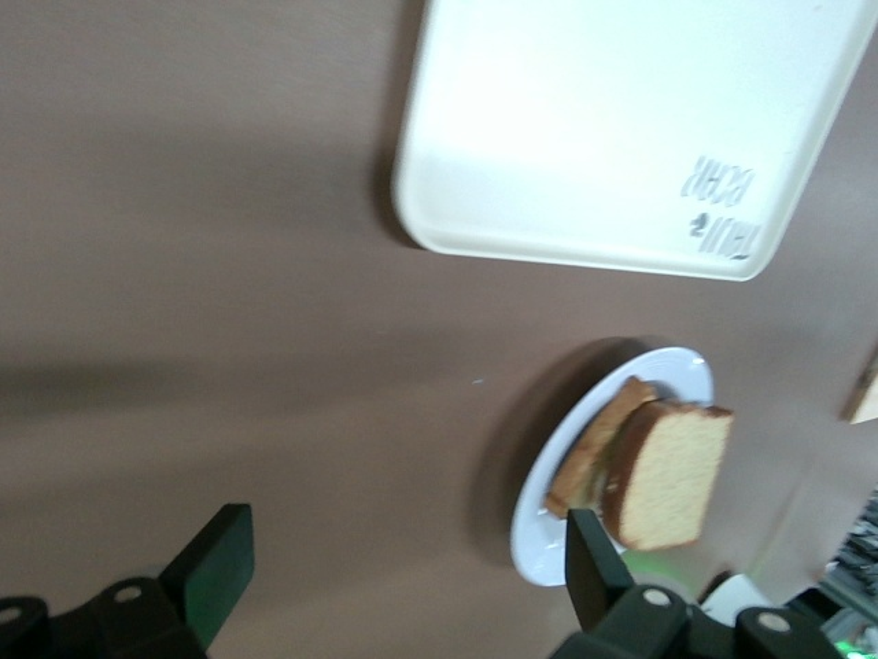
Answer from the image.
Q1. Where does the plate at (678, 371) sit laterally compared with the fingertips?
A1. Right: 0.190 m.

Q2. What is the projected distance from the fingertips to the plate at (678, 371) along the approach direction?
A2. 0.245 m.

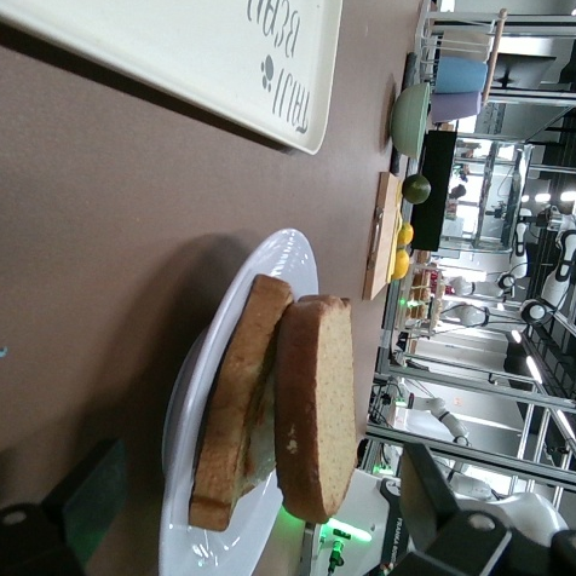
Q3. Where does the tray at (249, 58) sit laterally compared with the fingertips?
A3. Left: 0.013 m.

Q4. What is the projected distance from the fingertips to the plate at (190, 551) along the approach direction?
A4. 0.037 m.

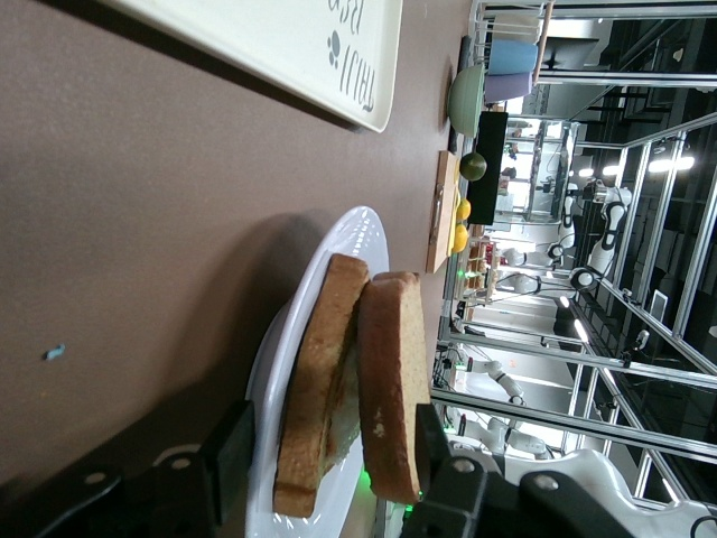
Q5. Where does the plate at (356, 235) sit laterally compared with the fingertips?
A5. Right: 0.007 m.

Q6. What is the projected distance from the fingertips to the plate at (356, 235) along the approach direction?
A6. 0.081 m.

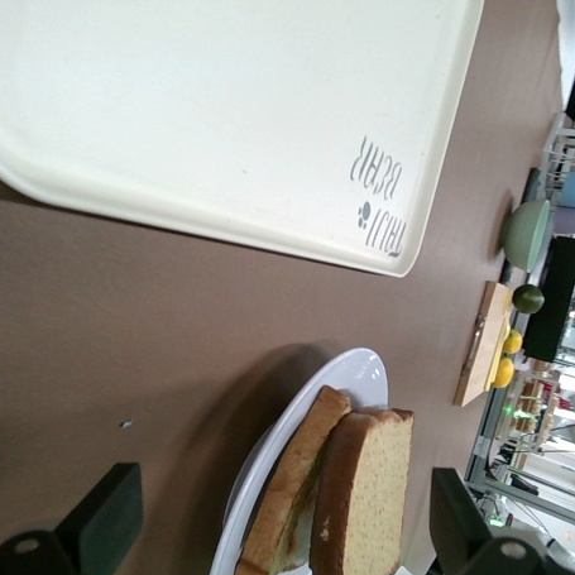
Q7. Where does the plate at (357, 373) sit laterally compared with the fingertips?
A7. Right: 0.036 m.

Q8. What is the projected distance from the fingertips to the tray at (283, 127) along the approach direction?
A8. 0.087 m.

